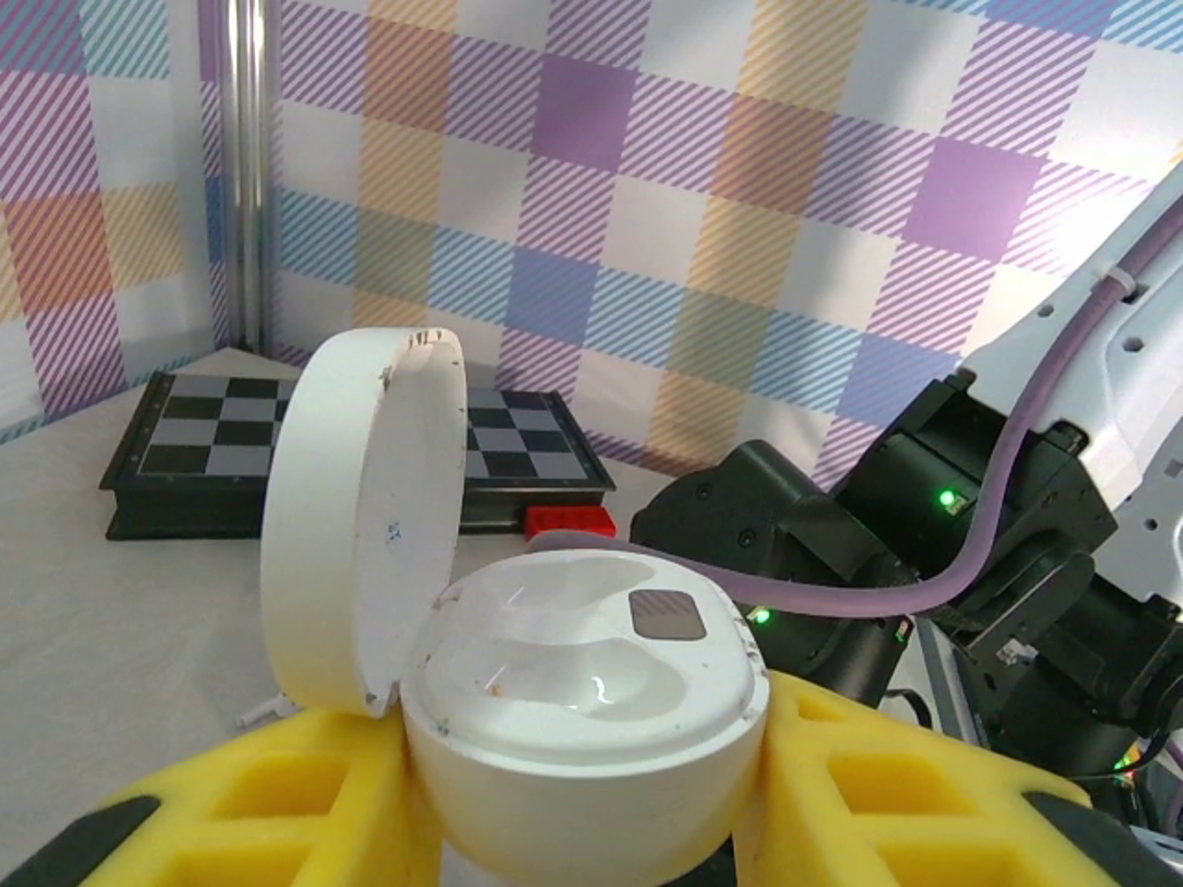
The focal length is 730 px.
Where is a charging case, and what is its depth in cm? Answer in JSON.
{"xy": [581, 692], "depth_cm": 6.9}
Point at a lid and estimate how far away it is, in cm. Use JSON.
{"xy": [352, 429], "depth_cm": 6.0}
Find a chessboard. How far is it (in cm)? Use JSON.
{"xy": [187, 472], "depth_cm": 48.8}
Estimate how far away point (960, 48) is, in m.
0.582
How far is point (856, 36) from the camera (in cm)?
59.4
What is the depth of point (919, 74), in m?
0.595
